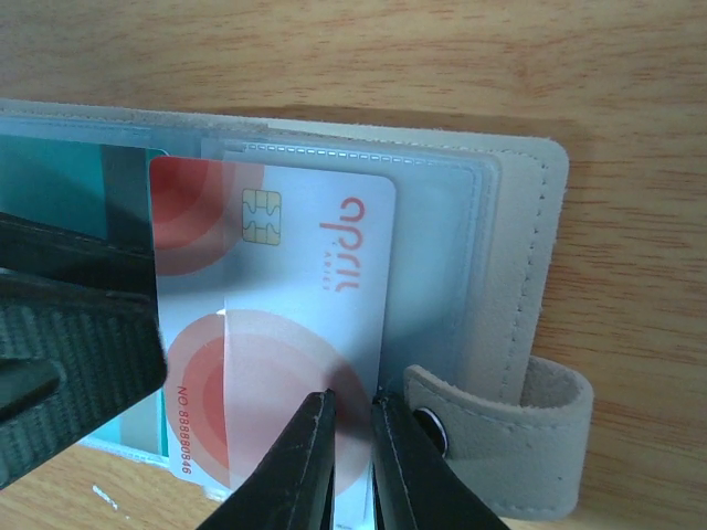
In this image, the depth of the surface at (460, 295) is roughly 8 centimeters.
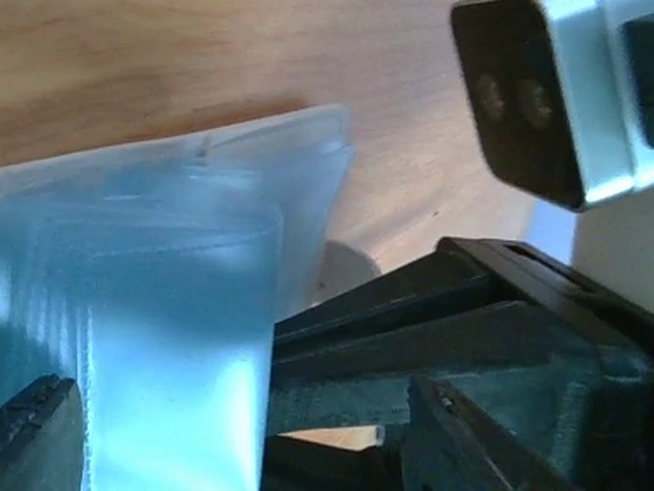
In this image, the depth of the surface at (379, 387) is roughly 12 centimeters.
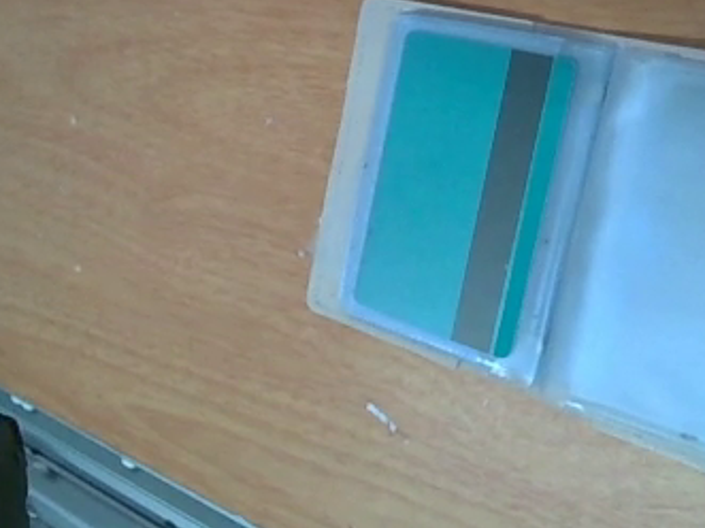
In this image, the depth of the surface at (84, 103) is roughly 34 centimeters.
